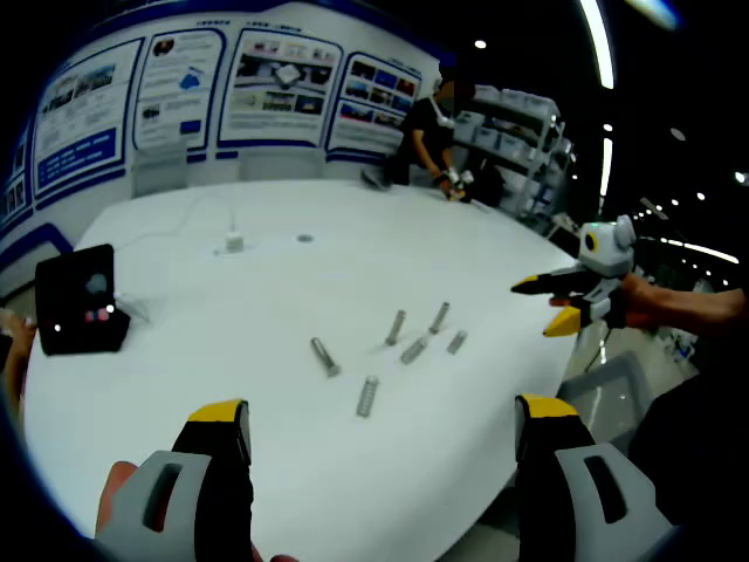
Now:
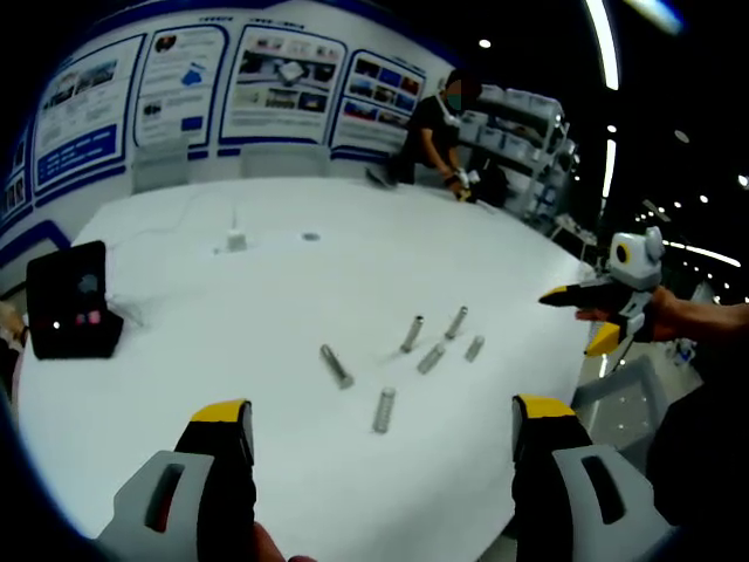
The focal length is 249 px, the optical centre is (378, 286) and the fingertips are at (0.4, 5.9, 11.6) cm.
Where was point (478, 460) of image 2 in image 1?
[457, 445]
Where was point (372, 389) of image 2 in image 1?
[358, 377]
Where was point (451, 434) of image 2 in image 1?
[431, 421]
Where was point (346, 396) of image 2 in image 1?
[333, 384]
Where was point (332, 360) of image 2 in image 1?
[322, 350]
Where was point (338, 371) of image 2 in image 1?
[326, 361]
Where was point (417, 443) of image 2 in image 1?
[398, 428]
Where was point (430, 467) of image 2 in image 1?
[410, 451]
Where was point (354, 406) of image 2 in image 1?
[340, 395]
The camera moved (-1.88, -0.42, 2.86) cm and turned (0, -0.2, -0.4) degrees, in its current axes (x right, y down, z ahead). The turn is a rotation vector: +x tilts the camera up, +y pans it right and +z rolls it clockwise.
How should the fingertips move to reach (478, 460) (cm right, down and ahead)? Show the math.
In image 1: (457, 445)
Lens distortion: too large to triangulate
Depth ≈ 21.1 cm
Right of the camera ≈ 11.1 cm
Down from the camera ≈ 19.4 cm
From the fingertips = (right, down, depth) − fingertips = (11.1, 19.4, 21.1) − (0.4, 5.9, 11.6) = (10.7, 13.5, 9.5) cm
Would the fingertips close on that exact spot? no
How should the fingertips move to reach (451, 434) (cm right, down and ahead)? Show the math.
In image 1: (431, 421)
Lens distortion: too large to triangulate
Depth ≈ 23.6 cm
Right of the camera ≈ 8.2 cm
Down from the camera ≈ 16.7 cm
From the fingertips = (right, down, depth) − fingertips = (8.2, 16.7, 23.6) − (0.4, 5.9, 11.6) = (7.8, 10.8, 12.0) cm
Would the fingertips close on that exact spot? no
